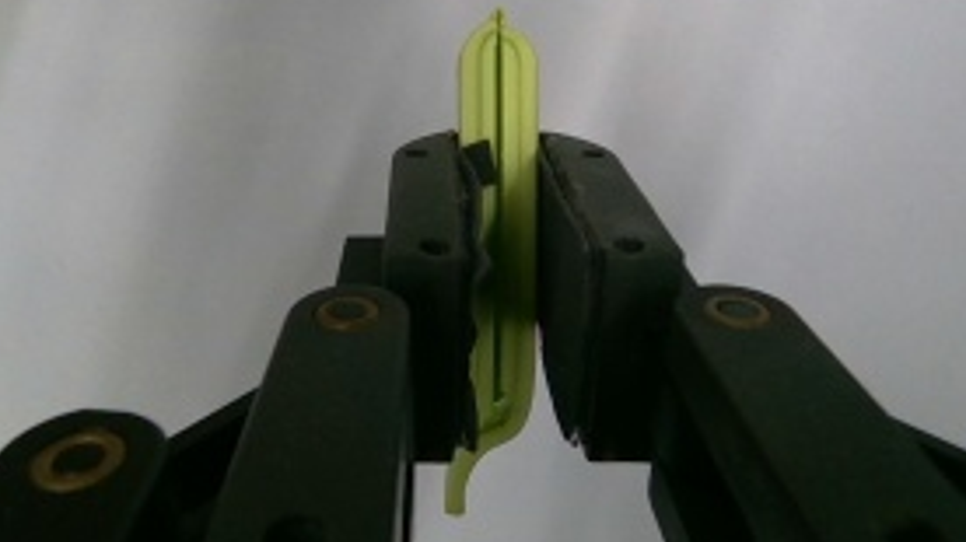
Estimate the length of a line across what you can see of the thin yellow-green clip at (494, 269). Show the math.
Actual span: about 5.8 cm
Edge pixels: (489, 450), (503, 13)
Span in the image = sqrt((503 - 489)^2 + (450 - 13)^2) = 437 px
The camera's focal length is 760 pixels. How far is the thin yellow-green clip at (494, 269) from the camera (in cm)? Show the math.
Depth = focal length * actual span / span in the image = 760 * 5.8 / 437 = 10.1 cm
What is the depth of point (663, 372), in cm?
8.0
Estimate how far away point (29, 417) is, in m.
0.174
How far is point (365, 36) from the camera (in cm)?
16.2
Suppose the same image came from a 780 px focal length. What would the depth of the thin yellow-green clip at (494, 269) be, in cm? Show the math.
Depth = focal length * actual span / span in the image = 780 * 5.8 / 437 = 10.4 cm
